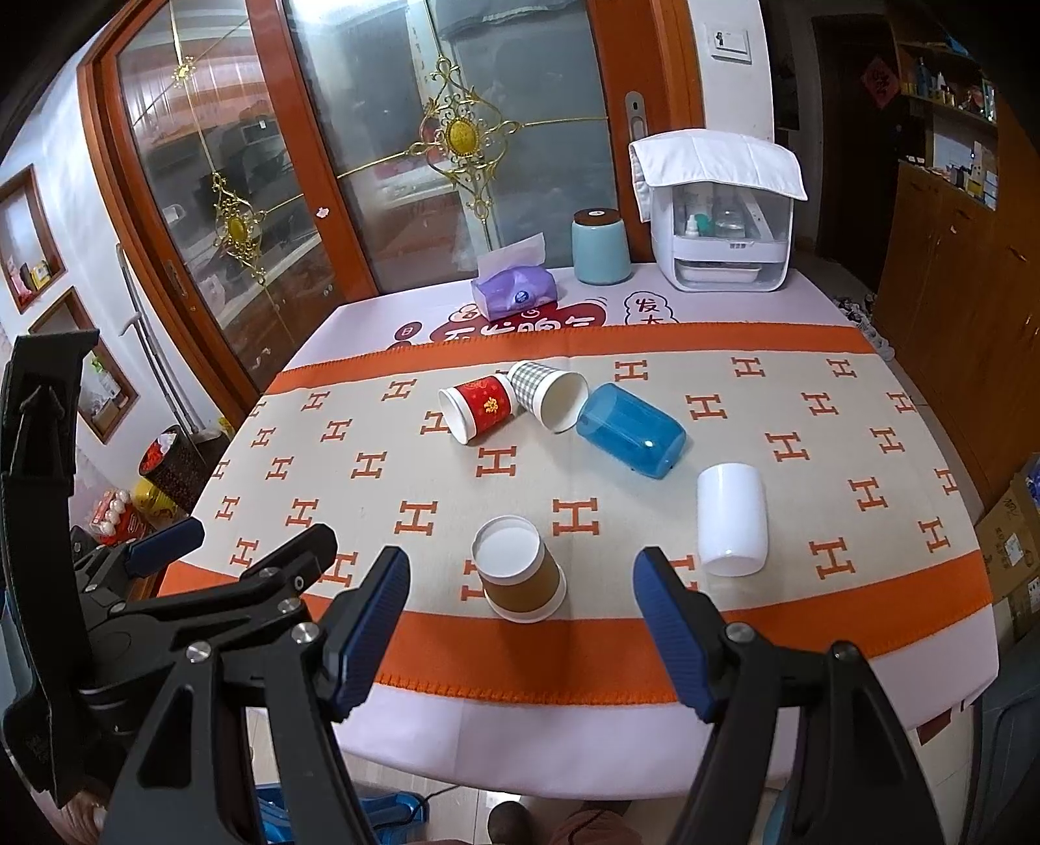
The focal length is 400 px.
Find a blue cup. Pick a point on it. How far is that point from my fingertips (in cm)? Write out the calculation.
Where the fingertips would meet: at (524, 557), depth: about 12.9 cm
Blue cup: at (634, 439), depth: about 37.8 cm
Ahead = object depth - fingertip depth = 37.8 - 12.9 = 24.9 cm
Right of the fingertips: about 10.9 cm
Down from the fingertips: about -4.4 cm
Total distance = sqrt(ahead^2 + right^2 + down^2) = sqrt(24.9^2 + 10.9^2 + (-4.4)^2) = 27.5 cm
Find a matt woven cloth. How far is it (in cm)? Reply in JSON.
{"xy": [812, 455], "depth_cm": 36.8}
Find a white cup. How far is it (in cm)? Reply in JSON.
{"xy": [731, 517], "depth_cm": 29.6}
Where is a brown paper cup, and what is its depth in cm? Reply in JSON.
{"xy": [520, 572], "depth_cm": 27.1}
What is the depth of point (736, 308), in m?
0.59
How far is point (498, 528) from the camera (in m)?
0.30
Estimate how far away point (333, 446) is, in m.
0.53
